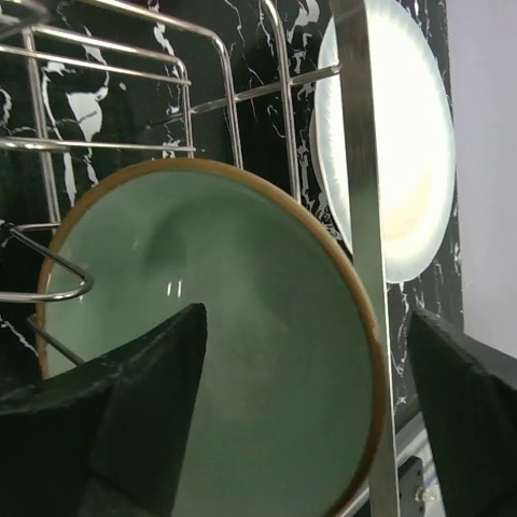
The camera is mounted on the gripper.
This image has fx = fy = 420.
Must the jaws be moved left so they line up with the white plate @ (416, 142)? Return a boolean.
False

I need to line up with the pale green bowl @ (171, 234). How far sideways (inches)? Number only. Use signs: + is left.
+2

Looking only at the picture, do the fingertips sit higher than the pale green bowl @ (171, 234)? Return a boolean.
False

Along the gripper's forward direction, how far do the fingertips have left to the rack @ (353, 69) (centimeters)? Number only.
5

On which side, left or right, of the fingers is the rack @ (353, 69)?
right

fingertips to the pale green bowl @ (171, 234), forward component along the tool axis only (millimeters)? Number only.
24

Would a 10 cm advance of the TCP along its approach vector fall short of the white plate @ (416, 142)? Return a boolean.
True

